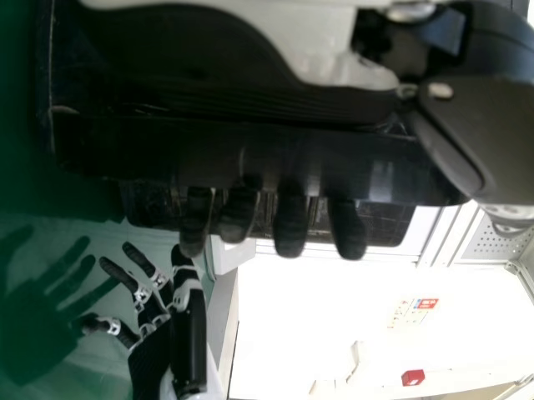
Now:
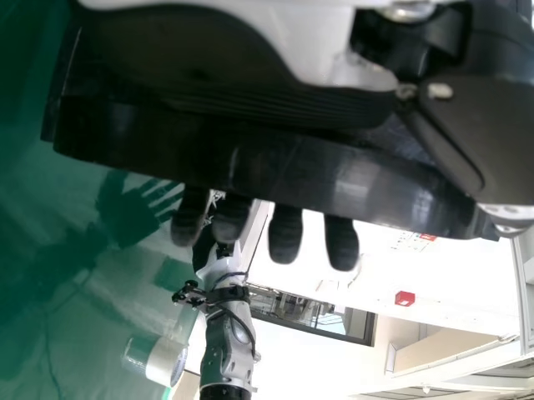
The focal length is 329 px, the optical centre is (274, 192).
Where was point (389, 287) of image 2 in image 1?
[392, 373]
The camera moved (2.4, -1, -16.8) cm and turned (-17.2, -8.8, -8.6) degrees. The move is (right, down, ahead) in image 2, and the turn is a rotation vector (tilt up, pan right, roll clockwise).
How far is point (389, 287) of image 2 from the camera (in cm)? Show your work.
In image 1: (392, 373)
Lens distortion: too large to triangulate
Depth ≈ 114.4 cm
